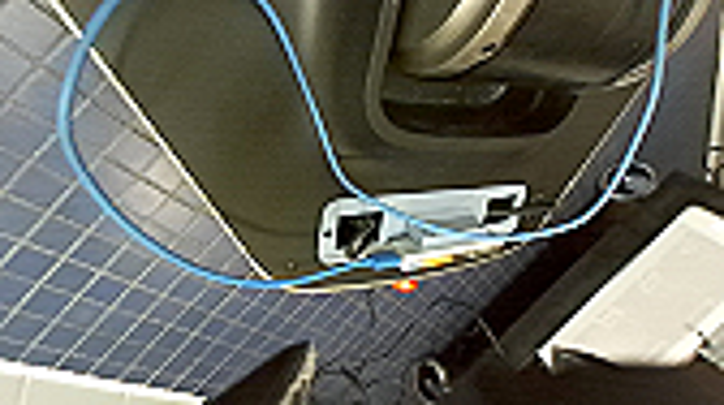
- point (x=127, y=140) z-depth (cm): 48.0
- point (x=342, y=157) depth (from camera) (cm): 25.5
- depth at point (x=717, y=282) (cm): 83.0
- point (x=545, y=122) z-depth (cm): 32.4
- shallower of point (x=424, y=101) and point (x=351, y=114): point (x=351, y=114)
